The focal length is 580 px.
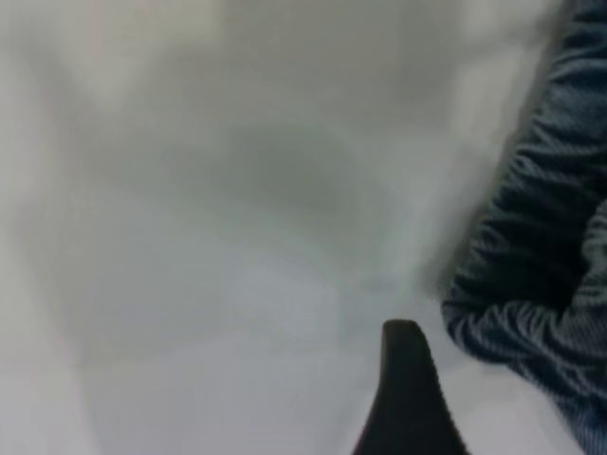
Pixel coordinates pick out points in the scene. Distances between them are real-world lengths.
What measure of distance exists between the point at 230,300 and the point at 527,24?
0.084 m

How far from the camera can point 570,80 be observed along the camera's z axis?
11.2cm

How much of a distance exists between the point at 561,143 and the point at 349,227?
0.149 feet

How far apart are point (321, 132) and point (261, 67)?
0.057 ft

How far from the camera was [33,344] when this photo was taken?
0.426ft

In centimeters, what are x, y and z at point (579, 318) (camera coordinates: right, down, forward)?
(5.1, 1.6, 11.1)

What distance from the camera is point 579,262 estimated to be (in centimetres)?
11.7

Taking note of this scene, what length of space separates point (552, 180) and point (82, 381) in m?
0.112

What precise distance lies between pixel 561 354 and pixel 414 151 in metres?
0.050

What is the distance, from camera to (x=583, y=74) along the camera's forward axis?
0.362 feet

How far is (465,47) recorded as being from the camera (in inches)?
4.51

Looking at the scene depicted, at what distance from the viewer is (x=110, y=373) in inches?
5.34

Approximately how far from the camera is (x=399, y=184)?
0.125 m

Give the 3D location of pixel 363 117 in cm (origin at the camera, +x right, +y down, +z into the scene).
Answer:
(1.1, -2.4, 11.8)

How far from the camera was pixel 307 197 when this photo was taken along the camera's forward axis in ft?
0.405

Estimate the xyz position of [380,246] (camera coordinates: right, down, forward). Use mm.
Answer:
(16, 3, 131)

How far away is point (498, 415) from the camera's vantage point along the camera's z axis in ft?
0.511

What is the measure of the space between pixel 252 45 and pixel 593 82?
6.4 cm
